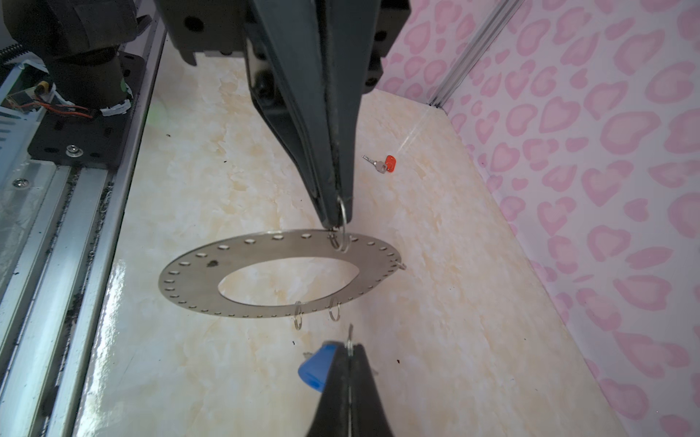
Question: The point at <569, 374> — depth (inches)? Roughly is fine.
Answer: 17in

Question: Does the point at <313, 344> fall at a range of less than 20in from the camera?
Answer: yes

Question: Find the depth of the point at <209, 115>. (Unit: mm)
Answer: 379mm

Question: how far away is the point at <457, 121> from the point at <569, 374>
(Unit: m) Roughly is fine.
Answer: 0.63m

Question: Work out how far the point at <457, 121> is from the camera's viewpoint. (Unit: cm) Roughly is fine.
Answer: 76cm

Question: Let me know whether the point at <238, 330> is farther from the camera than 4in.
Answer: yes

